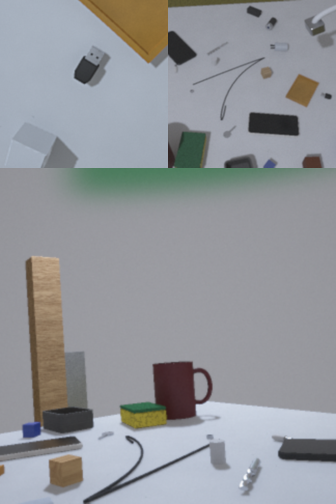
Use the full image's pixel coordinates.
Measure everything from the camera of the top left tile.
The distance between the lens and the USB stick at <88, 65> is 24.6 centimetres.
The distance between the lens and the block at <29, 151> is 26.2 centimetres.
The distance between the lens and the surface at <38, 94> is 27.8 centimetres.
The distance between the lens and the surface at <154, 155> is 27.8 centimetres.
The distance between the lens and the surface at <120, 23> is 23.5 centimetres.
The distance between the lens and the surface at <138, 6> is 22.6 centimetres.
